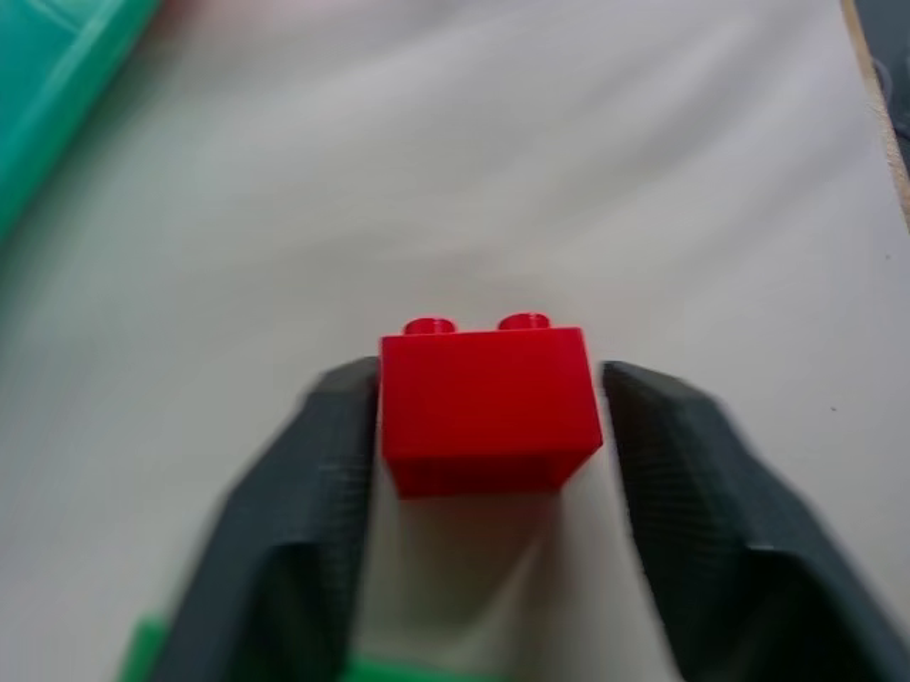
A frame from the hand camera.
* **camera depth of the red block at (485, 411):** 8.9 centimeters
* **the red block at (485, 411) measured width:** 3.4 centimeters
